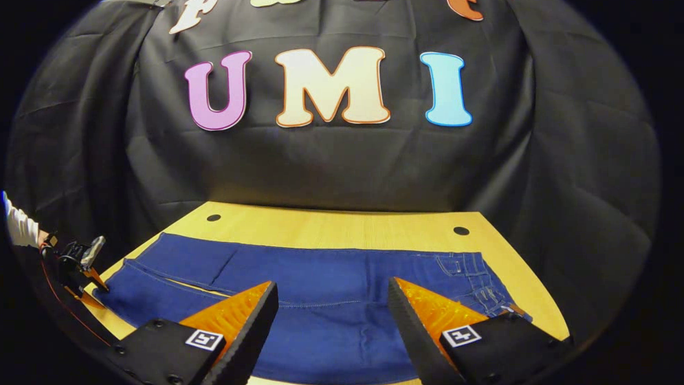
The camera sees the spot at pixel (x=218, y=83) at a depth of 22.3 in.
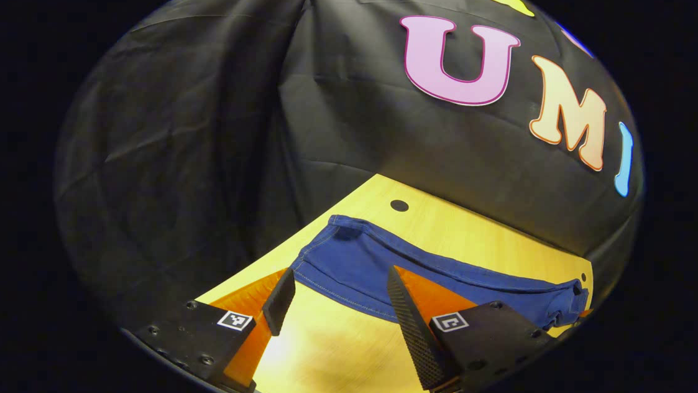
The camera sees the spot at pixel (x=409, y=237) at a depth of 17.2 in.
